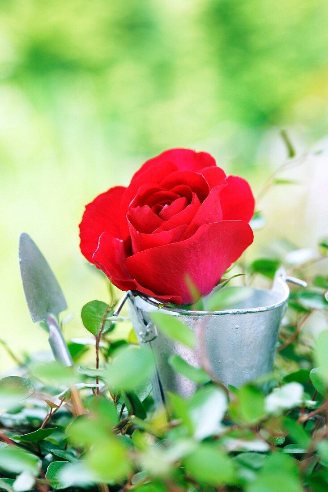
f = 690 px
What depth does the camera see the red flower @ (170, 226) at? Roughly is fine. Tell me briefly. Around 33 centimetres.
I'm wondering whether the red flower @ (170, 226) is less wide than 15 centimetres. Yes
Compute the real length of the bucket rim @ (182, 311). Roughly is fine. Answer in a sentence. It comes to about 7 centimetres.
